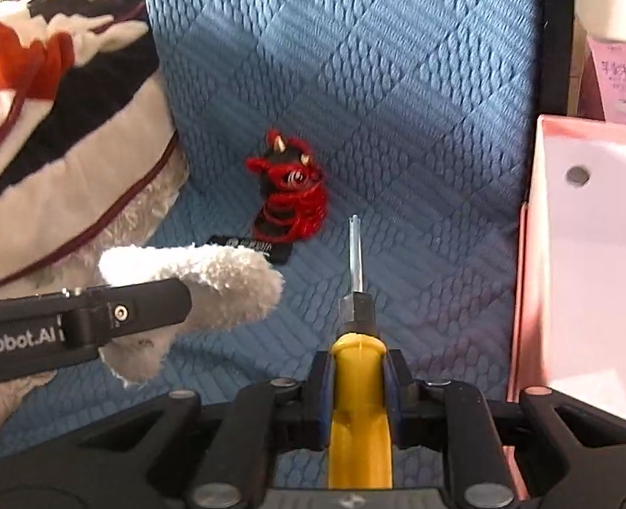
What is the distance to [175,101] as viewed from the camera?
449 millimetres

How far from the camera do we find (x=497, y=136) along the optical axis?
34.7cm

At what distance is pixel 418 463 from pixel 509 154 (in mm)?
249

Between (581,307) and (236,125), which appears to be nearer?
(581,307)

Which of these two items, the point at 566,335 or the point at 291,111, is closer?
the point at 566,335

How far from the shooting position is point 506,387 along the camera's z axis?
28.3 cm

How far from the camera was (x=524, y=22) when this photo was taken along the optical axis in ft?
0.916

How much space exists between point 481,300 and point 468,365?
0.058 m

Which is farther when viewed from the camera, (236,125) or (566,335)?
(236,125)

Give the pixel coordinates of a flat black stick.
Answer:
[252,246]

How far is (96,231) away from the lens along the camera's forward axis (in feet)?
1.309

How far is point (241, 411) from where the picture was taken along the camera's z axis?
8.2cm

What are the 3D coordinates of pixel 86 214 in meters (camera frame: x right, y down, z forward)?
(-0.207, -0.036, 0.388)

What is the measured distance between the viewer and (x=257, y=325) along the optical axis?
14.27 inches

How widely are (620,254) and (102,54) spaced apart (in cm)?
53.1

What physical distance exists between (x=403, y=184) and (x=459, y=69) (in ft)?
0.395

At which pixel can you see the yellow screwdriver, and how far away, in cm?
(358, 358), 12.3 cm

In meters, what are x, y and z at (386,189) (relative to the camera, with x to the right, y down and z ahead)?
(0.067, -0.060, 0.424)

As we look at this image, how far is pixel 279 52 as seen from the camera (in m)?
0.379

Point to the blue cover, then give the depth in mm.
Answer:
[378, 52], 350 mm
